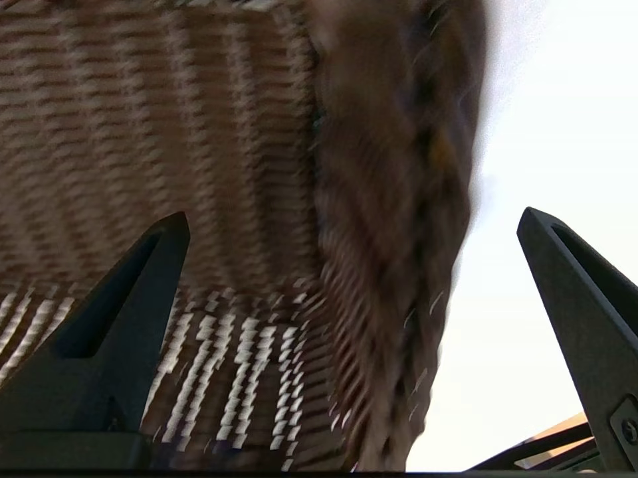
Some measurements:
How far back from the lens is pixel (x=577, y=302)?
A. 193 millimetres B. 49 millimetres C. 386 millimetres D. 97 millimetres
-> D
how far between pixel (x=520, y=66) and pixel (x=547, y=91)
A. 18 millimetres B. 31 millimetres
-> A
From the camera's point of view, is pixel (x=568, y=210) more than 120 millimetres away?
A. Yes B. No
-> A
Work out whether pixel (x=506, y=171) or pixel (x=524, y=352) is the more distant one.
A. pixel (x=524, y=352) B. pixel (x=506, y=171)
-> A
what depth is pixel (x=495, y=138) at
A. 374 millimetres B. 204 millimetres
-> B
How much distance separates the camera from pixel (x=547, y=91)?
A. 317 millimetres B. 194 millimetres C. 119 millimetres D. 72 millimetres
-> B
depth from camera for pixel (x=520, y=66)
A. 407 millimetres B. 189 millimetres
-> B
